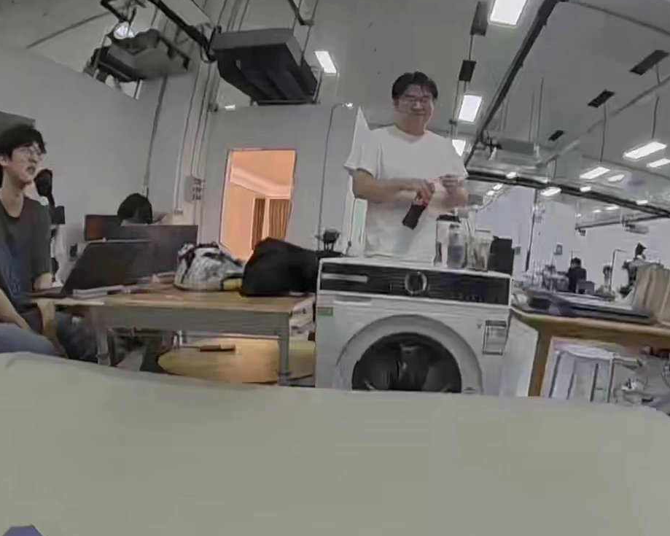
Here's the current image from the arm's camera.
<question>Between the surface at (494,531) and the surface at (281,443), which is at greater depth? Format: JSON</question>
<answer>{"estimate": "surface at (281,443)"}</answer>
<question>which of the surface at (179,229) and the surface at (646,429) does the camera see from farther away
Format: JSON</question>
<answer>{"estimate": "surface at (179,229)"}</answer>
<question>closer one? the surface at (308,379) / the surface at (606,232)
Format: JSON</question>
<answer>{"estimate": "surface at (308,379)"}</answer>
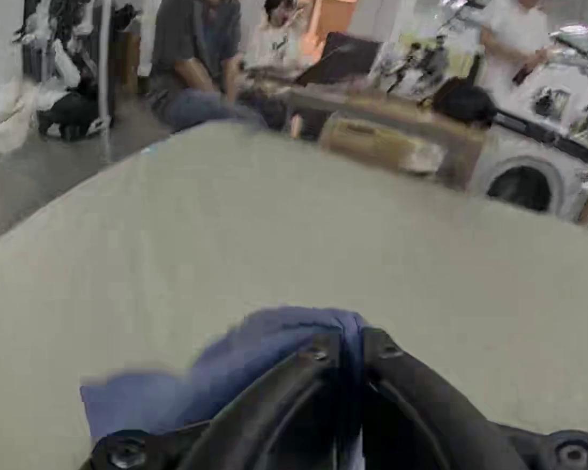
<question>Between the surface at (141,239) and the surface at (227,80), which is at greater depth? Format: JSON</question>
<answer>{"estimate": "surface at (227,80)"}</answer>
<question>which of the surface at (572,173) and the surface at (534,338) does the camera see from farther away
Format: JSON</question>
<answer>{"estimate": "surface at (572,173)"}</answer>
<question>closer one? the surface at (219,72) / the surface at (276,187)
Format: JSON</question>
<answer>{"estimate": "surface at (276,187)"}</answer>
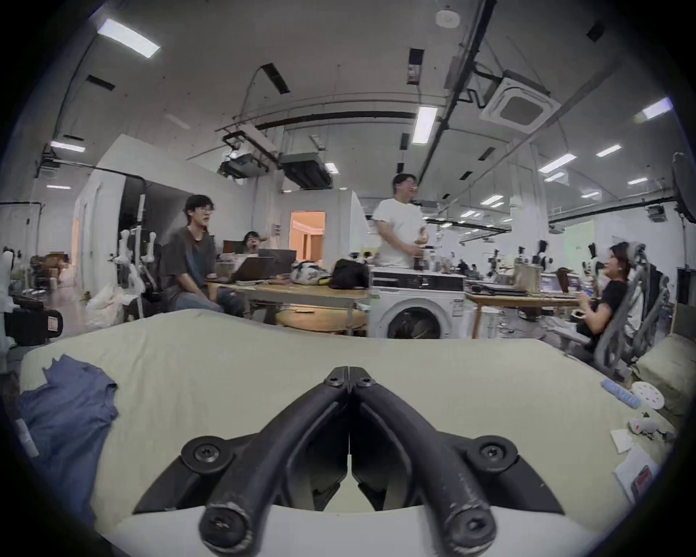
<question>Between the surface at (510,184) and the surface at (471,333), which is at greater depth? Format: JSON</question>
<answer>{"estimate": "surface at (510,184)"}</answer>
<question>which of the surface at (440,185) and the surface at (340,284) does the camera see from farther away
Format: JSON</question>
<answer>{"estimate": "surface at (440,185)"}</answer>
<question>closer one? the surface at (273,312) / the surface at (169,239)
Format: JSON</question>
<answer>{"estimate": "surface at (169,239)"}</answer>
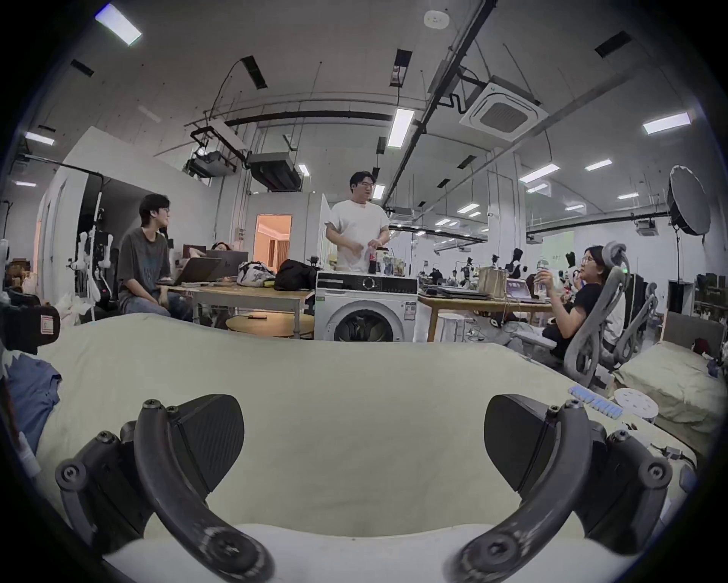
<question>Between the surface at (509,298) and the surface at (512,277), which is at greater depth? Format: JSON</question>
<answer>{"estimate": "surface at (512,277)"}</answer>
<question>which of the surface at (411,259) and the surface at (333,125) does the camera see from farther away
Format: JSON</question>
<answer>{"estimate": "surface at (411,259)"}</answer>
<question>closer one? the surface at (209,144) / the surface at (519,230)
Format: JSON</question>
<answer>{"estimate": "surface at (209,144)"}</answer>
